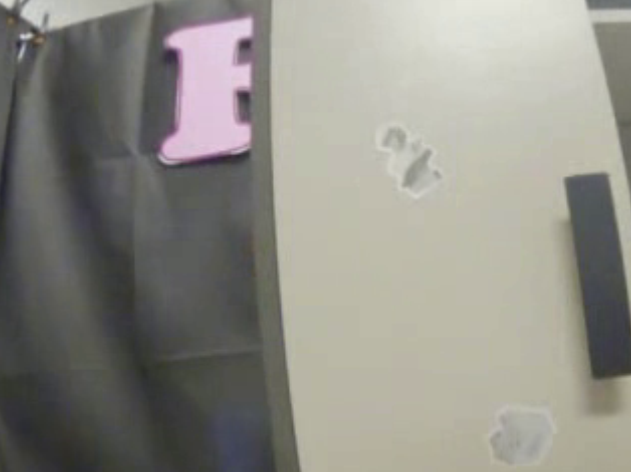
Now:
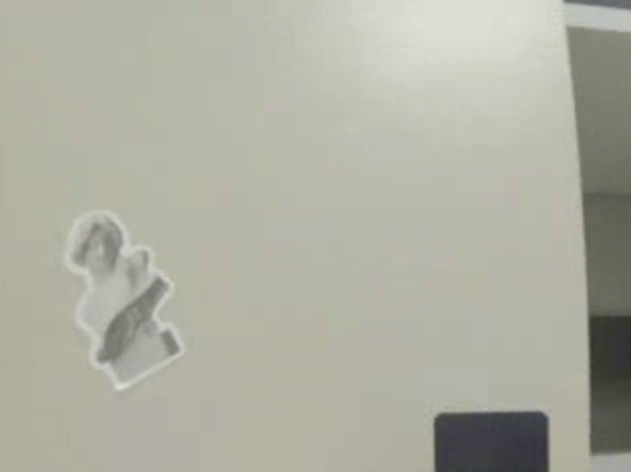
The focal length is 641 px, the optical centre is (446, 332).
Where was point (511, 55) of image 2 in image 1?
[572, 44]
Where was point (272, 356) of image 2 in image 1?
[491, 181]
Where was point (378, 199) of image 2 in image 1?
[526, 113]
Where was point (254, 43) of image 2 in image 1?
[451, 48]
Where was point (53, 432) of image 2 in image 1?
[383, 228]
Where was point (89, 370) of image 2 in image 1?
[401, 196]
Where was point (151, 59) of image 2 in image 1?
[400, 57]
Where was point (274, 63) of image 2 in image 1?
[464, 57]
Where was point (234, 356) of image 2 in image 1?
[473, 183]
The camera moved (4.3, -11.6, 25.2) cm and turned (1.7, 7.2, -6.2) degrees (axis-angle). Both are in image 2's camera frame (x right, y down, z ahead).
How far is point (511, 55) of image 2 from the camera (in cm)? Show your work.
Match in image 1: (572, 44)
Lens distortion: too large to triangulate
Estimated depth ≈ 21.6 cm
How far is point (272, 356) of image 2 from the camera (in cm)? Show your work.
Match in image 1: (491, 181)
Lens distortion: too large to triangulate
Estimated depth ≈ 19.9 cm
